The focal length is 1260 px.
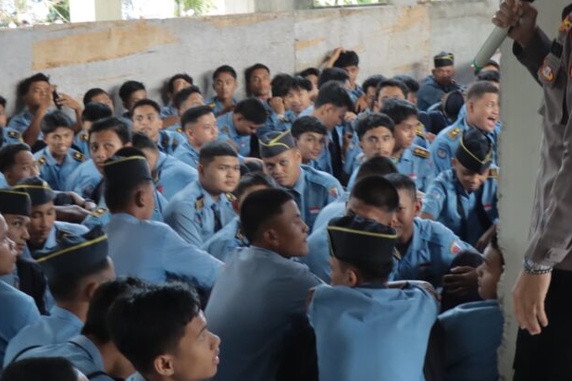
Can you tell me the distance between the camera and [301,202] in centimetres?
629

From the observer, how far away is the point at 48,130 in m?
7.55

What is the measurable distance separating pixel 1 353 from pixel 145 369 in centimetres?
112

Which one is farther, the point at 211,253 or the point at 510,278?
the point at 211,253

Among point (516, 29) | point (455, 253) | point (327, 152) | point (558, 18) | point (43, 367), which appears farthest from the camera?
point (327, 152)

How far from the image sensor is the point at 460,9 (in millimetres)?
13567

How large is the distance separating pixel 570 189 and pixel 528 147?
1036 mm

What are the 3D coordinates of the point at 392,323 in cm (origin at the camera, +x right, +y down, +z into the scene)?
(31, 39, 369)

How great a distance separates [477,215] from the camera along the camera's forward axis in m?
6.03

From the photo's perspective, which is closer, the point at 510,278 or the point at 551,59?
the point at 551,59

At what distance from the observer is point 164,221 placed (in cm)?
564

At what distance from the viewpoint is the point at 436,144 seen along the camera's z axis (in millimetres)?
7041

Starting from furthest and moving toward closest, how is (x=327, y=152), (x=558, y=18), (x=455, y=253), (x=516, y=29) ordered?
1. (x=327, y=152)
2. (x=455, y=253)
3. (x=558, y=18)
4. (x=516, y=29)

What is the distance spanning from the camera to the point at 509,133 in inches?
149

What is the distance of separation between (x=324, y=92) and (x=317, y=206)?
194 cm

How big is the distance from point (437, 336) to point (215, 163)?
223 centimetres

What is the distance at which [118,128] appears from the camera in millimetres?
6594

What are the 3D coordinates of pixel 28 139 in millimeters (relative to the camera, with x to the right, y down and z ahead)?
(-1766, -352, 8602)

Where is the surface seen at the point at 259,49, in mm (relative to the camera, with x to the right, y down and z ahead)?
(-238, -1255, 11298)

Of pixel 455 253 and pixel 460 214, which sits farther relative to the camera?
pixel 460 214

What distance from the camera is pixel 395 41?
12.8 metres

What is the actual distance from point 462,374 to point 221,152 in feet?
7.45

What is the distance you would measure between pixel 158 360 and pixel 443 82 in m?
8.61
